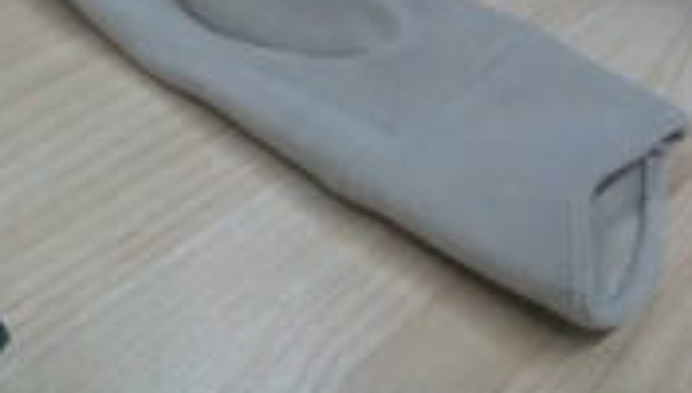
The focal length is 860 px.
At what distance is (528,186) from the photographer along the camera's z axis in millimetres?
182

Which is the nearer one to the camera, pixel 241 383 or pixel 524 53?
pixel 241 383

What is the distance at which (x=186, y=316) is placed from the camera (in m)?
0.16

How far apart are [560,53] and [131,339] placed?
0.13m

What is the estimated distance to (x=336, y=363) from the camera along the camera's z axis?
0.16m

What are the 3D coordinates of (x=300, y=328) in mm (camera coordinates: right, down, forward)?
(-9, 25, 162)

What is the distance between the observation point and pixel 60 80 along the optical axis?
21.0 centimetres

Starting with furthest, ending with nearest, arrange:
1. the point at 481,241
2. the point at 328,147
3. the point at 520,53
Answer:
the point at 520,53, the point at 328,147, the point at 481,241

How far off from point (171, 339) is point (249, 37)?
9.7cm

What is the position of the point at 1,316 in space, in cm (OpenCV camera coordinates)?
(-6.2, 2.2, 15.4)

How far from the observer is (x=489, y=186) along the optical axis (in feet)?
0.60

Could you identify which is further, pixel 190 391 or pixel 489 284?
pixel 489 284

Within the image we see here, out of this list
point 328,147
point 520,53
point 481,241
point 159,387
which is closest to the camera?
point 159,387

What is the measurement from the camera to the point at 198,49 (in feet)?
0.71

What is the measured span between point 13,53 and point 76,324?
9.3 cm

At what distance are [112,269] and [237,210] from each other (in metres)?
0.03

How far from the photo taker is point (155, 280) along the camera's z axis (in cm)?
16.6

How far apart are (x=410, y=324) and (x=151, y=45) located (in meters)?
0.10

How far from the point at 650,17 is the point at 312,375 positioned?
0.18 meters

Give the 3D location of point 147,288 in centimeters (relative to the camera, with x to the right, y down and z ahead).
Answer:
(-3.8, 1.8, 16.5)

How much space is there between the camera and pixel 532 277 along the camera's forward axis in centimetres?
16.6

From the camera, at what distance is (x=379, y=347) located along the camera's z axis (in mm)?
162

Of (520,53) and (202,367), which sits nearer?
(202,367)
